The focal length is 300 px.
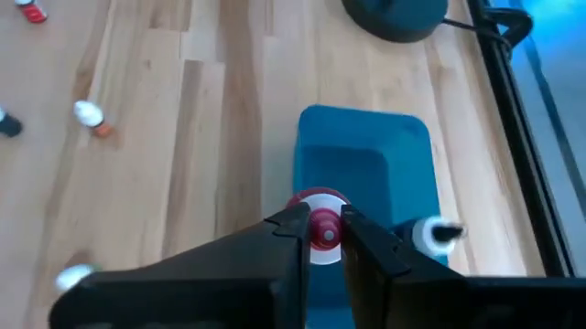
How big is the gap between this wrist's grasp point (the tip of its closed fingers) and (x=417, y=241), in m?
0.16

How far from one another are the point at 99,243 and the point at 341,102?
0.28 meters

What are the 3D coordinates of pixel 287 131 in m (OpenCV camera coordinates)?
(-0.012, -0.038, 0.326)

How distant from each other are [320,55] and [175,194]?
236 millimetres

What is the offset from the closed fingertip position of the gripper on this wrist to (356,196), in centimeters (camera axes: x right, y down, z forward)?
(5.0, 1.4, 20.6)

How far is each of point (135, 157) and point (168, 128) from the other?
0.139 ft

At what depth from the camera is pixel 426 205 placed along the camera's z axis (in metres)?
0.31

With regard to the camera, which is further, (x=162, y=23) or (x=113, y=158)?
(x=162, y=23)

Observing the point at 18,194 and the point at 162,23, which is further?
the point at 162,23

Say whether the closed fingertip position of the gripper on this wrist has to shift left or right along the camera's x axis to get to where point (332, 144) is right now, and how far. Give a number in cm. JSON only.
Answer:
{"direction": "right", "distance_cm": 2.7}

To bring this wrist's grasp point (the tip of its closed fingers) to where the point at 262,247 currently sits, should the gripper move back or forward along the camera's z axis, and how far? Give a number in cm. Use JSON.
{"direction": "back", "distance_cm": 4.8}

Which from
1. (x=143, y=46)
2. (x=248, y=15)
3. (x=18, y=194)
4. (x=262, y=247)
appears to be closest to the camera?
(x=262, y=247)

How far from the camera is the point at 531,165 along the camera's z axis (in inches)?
14.16

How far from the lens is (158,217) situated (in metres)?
0.27

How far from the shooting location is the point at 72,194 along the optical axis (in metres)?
0.26

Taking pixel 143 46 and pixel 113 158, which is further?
pixel 143 46

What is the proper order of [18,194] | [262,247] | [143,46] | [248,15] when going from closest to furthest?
[262,247] → [18,194] → [143,46] → [248,15]

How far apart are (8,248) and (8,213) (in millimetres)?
29

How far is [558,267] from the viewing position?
322mm

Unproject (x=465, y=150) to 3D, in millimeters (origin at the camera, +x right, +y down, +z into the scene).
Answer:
(205, -19, 366)

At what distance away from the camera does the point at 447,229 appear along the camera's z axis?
0.23 meters

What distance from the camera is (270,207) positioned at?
0.29m

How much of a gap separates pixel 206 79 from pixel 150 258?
192mm

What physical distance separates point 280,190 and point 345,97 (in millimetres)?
141

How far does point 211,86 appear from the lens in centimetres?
32.6

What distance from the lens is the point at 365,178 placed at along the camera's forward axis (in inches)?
12.79

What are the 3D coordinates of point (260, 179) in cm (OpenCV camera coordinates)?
(-3.9, 1.4, 30.2)
